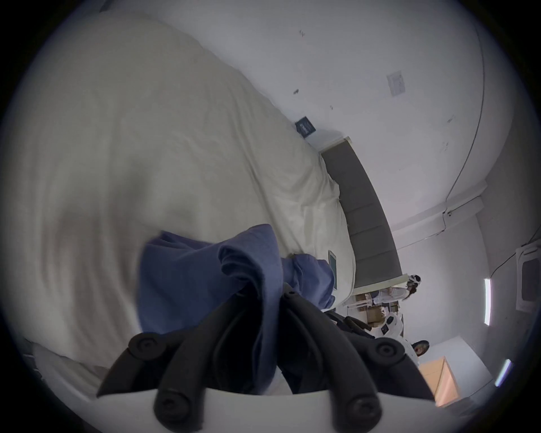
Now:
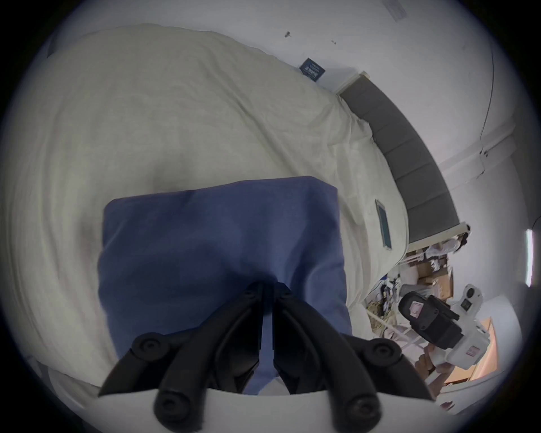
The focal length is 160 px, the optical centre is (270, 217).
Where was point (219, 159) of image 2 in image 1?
[238, 214]
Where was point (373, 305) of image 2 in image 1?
hidden
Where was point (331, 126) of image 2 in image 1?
[306, 189]
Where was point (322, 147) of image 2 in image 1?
[297, 208]
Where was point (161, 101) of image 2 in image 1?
[205, 153]
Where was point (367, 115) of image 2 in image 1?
[339, 176]
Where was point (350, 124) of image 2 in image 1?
[322, 185]
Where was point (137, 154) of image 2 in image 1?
[192, 196]
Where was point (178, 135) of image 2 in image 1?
[216, 189]
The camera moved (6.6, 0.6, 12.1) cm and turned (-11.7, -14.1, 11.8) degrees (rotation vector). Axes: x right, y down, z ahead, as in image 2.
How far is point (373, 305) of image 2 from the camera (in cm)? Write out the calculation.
In image 1: hidden, so can't triangulate
Estimated depth ≈ 114.4 cm
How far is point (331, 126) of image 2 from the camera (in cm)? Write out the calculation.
In image 1: (306, 189)
Lens distortion: too large to triangulate
Estimated depth ≈ 43.0 cm
